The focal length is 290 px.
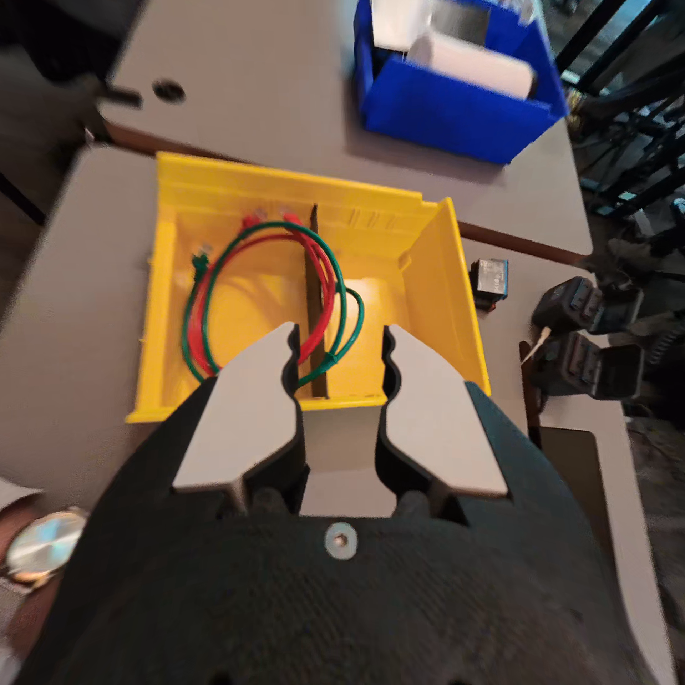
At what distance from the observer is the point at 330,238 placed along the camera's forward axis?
344mm

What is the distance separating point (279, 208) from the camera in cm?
29.4

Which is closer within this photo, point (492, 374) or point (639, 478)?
point (492, 374)

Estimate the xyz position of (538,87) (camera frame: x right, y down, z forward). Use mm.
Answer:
(312, -405, 457)

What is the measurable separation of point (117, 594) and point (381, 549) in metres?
0.042

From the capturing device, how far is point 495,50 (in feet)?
1.629

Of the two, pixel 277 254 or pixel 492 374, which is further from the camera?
pixel 492 374

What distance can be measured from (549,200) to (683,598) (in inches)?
74.25

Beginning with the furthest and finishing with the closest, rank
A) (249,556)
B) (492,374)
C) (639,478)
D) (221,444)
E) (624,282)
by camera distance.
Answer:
(624,282), (639,478), (492,374), (221,444), (249,556)

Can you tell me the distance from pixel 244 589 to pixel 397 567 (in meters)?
0.024

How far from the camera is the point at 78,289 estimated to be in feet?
0.937

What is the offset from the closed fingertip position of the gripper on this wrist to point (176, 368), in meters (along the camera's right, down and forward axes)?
(-0.157, 0.031, 0.127)

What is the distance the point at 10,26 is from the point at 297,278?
32.67 inches

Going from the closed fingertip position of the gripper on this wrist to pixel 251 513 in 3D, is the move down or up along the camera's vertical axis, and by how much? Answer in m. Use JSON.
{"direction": "down", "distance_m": 0.043}

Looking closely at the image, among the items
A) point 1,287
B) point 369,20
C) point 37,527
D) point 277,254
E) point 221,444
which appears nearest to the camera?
point 221,444

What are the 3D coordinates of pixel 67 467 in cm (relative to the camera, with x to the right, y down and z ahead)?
(-23.5, 10.7, 24.6)

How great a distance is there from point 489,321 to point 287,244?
0.298 meters

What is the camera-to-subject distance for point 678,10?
1368 mm

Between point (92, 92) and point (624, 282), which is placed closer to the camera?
point (92, 92)

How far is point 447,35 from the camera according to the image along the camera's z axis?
0.428 meters

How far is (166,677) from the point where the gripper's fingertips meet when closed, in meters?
0.122

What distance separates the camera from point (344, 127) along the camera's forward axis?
0.433 m

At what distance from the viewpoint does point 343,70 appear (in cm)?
46.7

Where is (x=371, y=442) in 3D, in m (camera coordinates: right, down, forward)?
(0.032, 0.111, 0.321)

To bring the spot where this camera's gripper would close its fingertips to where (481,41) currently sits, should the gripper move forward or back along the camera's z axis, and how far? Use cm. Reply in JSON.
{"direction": "forward", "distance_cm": 29.8}

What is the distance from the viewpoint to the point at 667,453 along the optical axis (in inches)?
52.41
